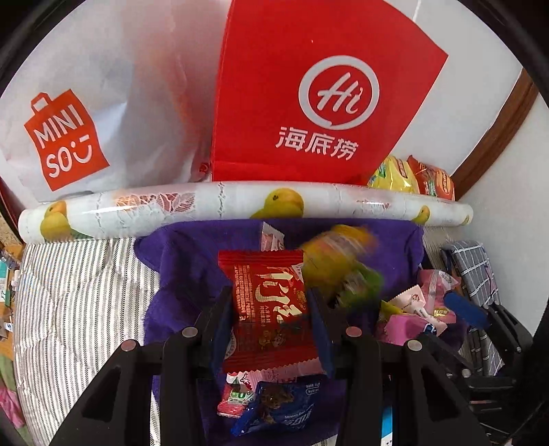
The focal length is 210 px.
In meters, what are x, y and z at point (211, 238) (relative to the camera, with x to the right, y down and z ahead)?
(-0.054, 0.001, 0.190)

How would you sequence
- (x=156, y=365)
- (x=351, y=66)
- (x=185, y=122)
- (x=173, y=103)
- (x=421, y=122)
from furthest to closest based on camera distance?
(x=421, y=122), (x=185, y=122), (x=173, y=103), (x=351, y=66), (x=156, y=365)

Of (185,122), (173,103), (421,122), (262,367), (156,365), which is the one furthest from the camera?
(421,122)

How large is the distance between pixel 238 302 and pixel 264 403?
0.083 metres

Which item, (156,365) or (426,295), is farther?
(426,295)

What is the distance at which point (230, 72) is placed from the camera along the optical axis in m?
0.129

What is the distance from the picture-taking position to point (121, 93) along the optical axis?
0.096 m

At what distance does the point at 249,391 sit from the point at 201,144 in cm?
25.7

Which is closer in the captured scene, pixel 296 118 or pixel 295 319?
pixel 295 319

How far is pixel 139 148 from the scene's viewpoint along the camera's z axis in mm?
148

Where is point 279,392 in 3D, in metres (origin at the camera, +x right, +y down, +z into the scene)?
(0.006, 0.108, 0.118)

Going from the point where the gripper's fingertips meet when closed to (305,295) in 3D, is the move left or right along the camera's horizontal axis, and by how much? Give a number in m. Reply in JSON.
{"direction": "right", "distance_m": 0.019}

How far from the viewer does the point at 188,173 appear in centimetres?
22.8

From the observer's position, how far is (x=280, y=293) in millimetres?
107

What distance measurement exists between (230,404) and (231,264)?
4.50 inches

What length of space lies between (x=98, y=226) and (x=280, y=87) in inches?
8.24

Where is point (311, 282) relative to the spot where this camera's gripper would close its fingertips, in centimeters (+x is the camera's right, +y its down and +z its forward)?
(3.3, 0.2, 3.8)

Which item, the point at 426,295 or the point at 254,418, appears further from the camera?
the point at 426,295

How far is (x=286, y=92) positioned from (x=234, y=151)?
0.267 ft

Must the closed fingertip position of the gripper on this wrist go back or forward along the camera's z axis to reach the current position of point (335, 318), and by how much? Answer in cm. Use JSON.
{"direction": "back", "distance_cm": 4.6}

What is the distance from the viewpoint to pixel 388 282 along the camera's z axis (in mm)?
233

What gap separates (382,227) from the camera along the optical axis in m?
0.250

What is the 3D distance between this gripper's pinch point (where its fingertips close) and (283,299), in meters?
0.027

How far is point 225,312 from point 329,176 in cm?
21.8

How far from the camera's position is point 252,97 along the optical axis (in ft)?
0.504

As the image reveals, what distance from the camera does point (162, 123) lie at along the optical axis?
0.152m

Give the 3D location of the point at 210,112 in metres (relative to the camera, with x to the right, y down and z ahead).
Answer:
(-0.081, -0.168, 0.239)
